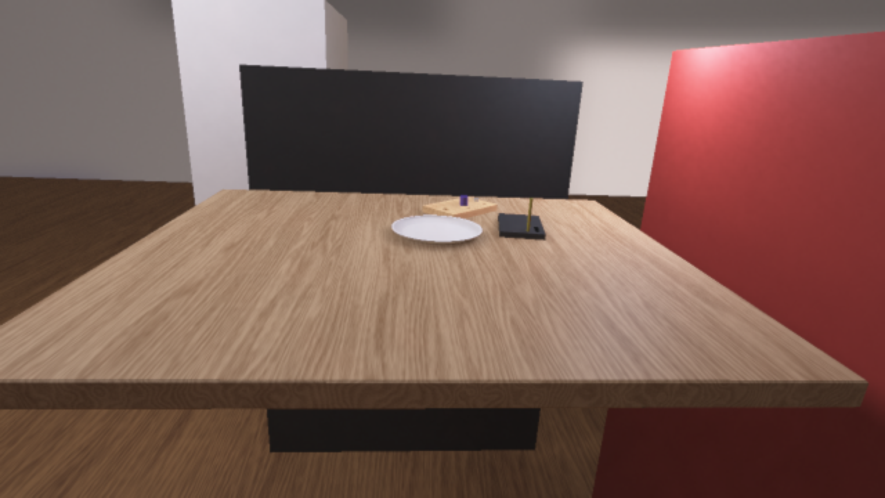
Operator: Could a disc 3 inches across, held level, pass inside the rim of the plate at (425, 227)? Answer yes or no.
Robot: Yes.
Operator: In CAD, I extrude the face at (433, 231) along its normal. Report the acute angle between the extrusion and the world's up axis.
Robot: 2 deg.
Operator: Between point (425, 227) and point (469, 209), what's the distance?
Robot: 5 inches.
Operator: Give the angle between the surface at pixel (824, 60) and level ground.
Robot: 90 deg.
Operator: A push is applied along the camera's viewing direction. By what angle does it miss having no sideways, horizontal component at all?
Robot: 71 deg.
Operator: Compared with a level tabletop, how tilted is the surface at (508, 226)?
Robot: 1 deg.
